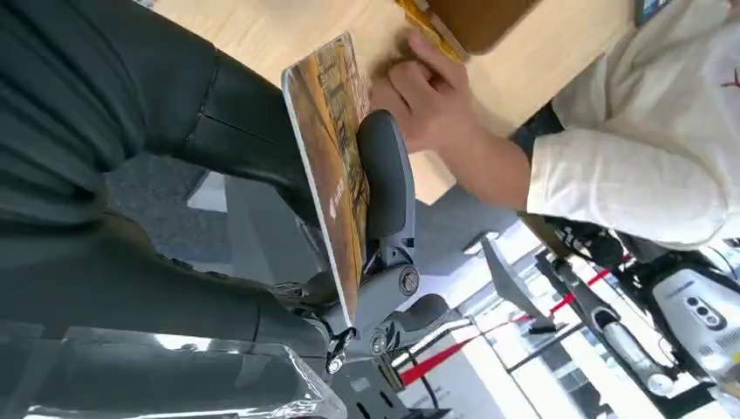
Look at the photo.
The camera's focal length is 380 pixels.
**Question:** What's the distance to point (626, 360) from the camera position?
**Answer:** around 1.60 m

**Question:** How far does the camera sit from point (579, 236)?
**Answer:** around 1.83 m

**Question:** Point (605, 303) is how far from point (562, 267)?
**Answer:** around 0.27 m

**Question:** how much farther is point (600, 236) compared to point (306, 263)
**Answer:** around 0.52 m

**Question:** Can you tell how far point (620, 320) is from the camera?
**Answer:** around 1.63 m

